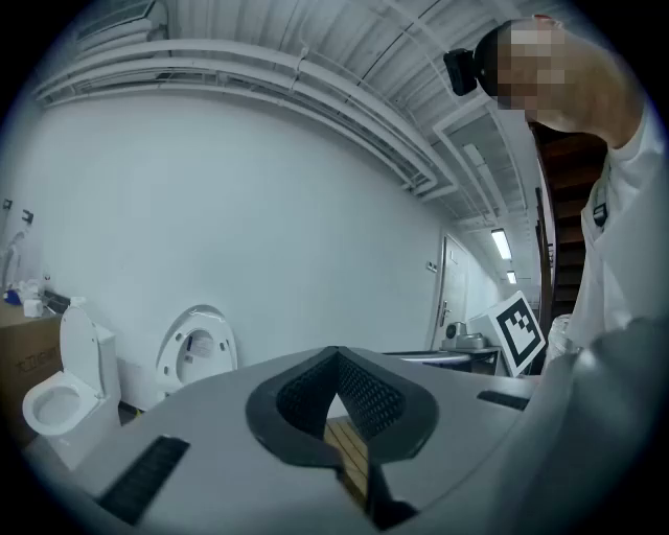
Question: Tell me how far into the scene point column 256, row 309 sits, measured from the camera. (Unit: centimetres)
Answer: 88.5 centimetres

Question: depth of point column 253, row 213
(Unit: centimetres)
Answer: 90.8 centimetres

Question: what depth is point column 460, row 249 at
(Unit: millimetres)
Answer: 2201 millimetres

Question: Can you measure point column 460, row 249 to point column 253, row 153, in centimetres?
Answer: 299.7 centimetres

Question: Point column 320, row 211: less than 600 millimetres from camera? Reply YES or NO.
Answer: NO

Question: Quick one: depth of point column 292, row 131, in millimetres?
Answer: 1046 millimetres

